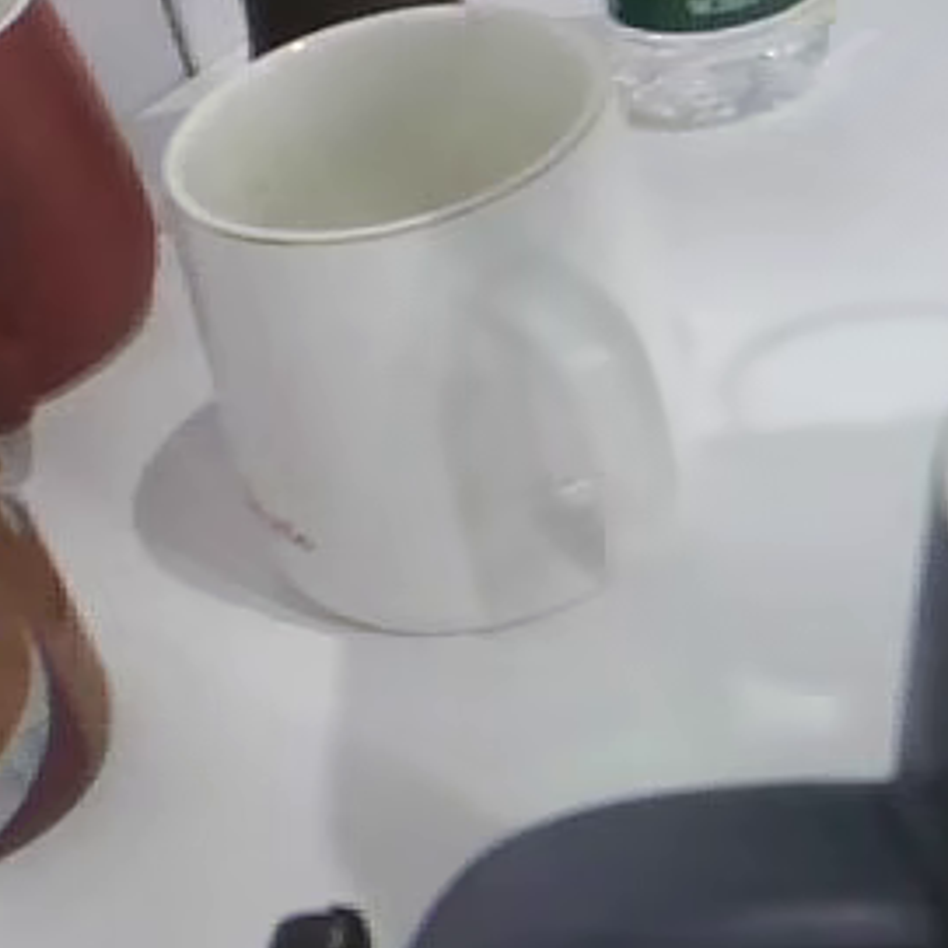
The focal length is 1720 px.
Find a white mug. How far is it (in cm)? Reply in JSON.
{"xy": [418, 292], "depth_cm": 27.6}
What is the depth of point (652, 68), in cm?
44.0
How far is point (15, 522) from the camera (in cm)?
28.9
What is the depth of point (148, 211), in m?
0.44
